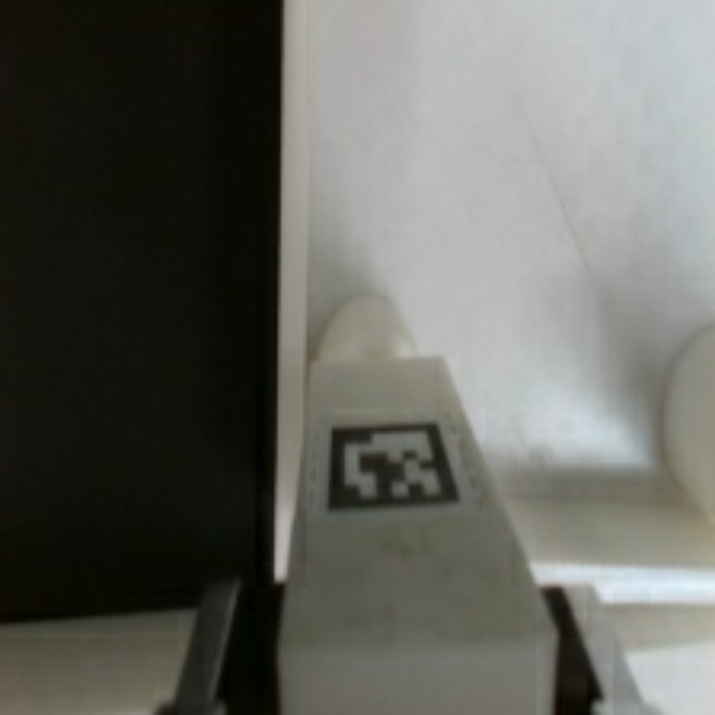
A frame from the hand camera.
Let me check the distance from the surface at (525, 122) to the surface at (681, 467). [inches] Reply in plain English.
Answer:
3.2 inches
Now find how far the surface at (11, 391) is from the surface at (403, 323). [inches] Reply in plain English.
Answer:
They're about 4.5 inches apart.
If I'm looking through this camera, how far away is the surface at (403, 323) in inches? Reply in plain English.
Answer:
Looks like 6.0 inches.
